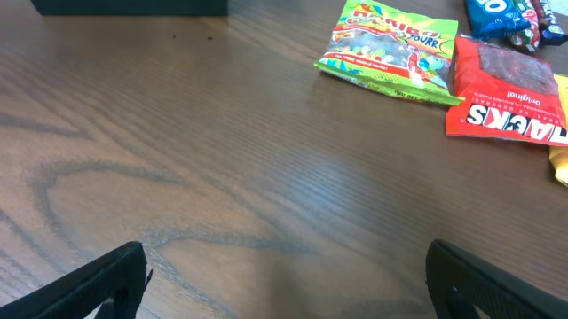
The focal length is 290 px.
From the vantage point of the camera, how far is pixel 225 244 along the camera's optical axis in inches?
7.69

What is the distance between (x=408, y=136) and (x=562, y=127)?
0.436 ft

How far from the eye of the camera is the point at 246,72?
29.0cm

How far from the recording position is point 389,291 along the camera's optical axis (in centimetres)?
19.0

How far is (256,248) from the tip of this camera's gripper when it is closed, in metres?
0.11

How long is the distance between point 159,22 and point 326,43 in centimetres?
18.9

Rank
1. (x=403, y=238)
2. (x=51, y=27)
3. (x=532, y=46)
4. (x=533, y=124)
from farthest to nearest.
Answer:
(x=532, y=46) > (x=51, y=27) > (x=533, y=124) > (x=403, y=238)

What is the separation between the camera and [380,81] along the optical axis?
27.6 centimetres

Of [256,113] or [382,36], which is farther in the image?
[382,36]

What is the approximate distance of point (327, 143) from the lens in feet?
0.83

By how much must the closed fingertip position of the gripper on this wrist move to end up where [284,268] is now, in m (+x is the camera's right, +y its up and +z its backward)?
(0.002, -0.038, -0.096)

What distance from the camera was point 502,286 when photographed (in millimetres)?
66

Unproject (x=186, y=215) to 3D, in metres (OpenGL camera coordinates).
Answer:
(-0.067, -0.041, -0.203)

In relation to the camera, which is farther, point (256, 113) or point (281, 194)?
point (256, 113)

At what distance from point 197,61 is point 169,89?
0.150ft

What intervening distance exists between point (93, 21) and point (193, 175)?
0.23 m

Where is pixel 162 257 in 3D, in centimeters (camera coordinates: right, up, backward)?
(-7.7, -6.4, -18.6)

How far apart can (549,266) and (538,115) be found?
13.2cm

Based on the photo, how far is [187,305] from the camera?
0.17 meters

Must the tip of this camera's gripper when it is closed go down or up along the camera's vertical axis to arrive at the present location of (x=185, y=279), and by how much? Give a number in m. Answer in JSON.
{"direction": "down", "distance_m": 0.042}

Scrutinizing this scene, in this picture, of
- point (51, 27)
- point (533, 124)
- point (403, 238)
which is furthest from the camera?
point (51, 27)

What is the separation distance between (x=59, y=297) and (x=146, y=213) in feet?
0.48

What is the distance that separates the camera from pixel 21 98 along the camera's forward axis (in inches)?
9.51

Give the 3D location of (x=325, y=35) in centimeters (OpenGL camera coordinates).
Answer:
(5.2, 14.7, -34.2)

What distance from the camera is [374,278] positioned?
0.19 metres

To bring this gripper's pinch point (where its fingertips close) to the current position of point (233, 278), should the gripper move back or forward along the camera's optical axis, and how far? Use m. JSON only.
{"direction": "forward", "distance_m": 0.089}

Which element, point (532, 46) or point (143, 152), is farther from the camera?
point (532, 46)
